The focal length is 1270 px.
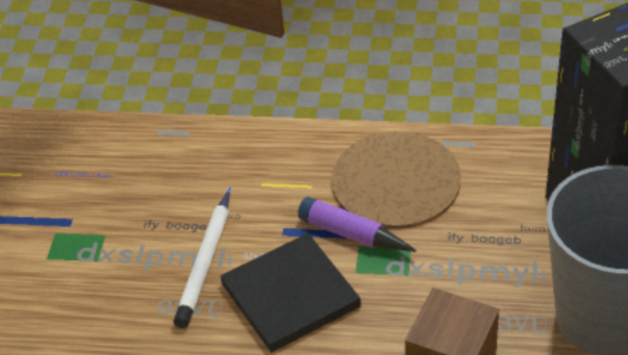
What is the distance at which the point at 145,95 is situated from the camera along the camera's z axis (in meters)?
2.281

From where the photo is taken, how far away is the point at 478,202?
92.0 cm

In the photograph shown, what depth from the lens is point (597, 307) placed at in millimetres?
775

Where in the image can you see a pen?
(202, 264)

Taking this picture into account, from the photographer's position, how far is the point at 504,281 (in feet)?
2.847

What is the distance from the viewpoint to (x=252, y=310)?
85.3 cm

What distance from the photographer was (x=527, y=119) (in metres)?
2.178
